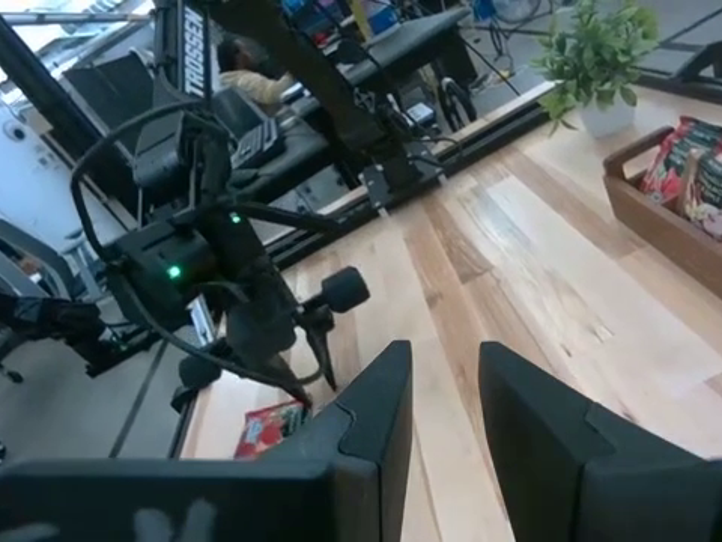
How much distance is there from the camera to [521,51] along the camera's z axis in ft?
12.213

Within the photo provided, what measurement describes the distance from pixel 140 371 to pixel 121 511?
3340 millimetres

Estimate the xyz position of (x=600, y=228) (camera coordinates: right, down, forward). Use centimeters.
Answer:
(24.1, -4.3, 47.2)

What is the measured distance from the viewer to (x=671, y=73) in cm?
60.3

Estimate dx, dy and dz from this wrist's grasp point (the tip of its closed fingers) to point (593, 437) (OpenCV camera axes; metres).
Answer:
(0.011, 0.002, -0.046)

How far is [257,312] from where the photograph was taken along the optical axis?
0.417m

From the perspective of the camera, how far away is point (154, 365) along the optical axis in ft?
9.895

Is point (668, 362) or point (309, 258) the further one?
point (309, 258)

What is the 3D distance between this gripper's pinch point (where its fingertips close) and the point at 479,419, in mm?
290

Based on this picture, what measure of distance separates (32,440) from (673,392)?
3597 millimetres

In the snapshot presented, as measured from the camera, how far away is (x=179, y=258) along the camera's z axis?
0.383 meters

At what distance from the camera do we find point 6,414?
3610 mm

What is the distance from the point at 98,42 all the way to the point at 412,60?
4.565 m

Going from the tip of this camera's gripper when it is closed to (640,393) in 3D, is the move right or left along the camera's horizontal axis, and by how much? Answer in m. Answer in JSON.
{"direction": "right", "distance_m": 0.170}

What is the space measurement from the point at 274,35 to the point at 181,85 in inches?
7.75

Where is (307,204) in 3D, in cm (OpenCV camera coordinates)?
(-12.0, -15.4, 114.3)

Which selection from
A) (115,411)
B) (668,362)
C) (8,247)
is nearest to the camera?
(668,362)

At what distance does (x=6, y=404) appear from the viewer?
3.785 metres

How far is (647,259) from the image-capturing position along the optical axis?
15.96 inches

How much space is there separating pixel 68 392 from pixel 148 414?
1159 mm

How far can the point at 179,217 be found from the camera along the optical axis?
39.5 centimetres

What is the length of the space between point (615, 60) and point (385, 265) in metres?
0.363

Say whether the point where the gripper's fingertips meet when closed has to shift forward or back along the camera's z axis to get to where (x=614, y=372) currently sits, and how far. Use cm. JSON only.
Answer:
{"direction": "forward", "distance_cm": 23.0}

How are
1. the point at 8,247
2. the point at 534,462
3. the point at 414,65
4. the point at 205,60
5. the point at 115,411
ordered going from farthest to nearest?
the point at 8,247 → the point at 115,411 → the point at 414,65 → the point at 205,60 → the point at 534,462

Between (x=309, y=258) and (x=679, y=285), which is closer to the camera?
(x=679, y=285)

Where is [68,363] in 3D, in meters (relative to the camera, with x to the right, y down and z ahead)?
(-2.181, 0.694, 3.813)

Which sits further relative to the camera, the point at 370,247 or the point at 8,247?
the point at 8,247
